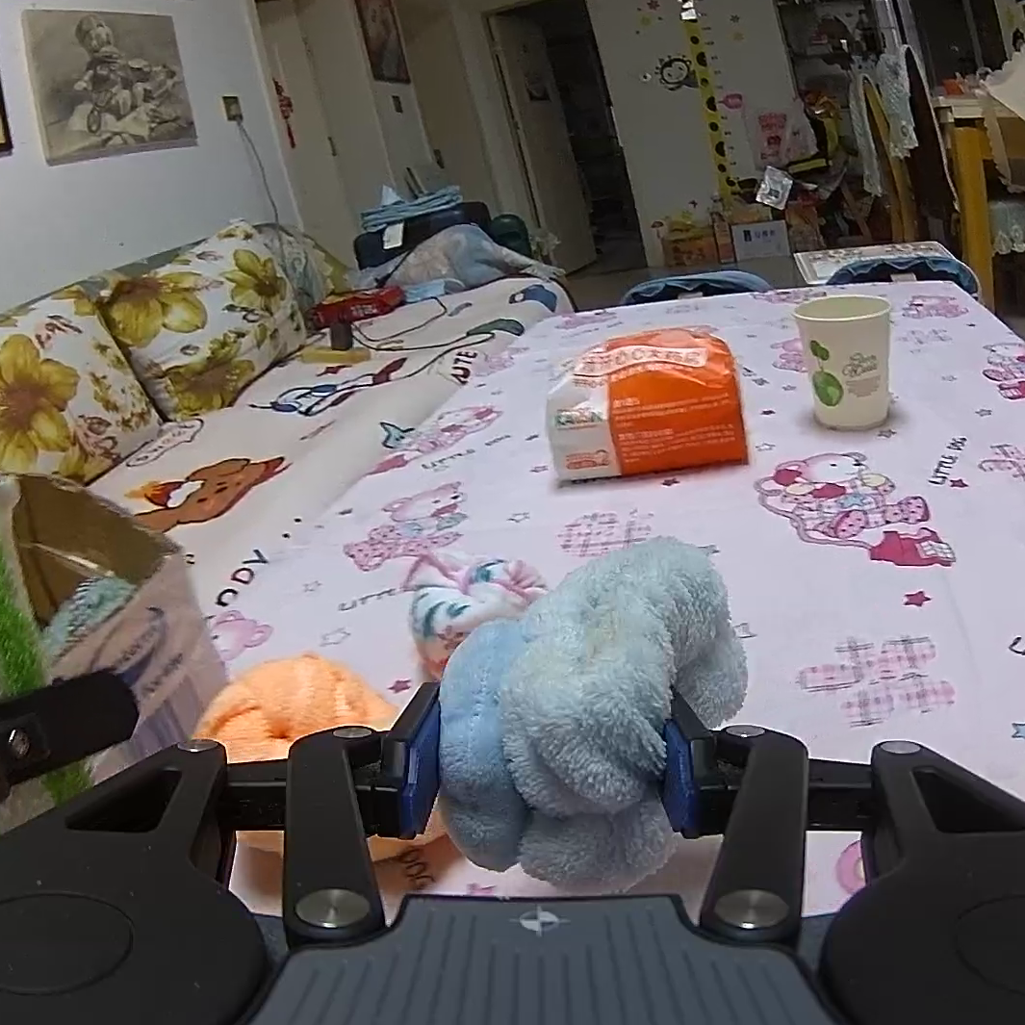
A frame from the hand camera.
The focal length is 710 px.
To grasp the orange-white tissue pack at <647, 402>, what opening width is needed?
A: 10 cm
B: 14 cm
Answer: A
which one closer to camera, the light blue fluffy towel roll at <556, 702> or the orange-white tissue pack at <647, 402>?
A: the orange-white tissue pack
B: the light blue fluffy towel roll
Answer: B
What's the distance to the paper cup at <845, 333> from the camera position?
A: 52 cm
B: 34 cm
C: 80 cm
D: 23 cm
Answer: B
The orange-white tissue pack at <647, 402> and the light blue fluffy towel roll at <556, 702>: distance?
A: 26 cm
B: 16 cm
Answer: A
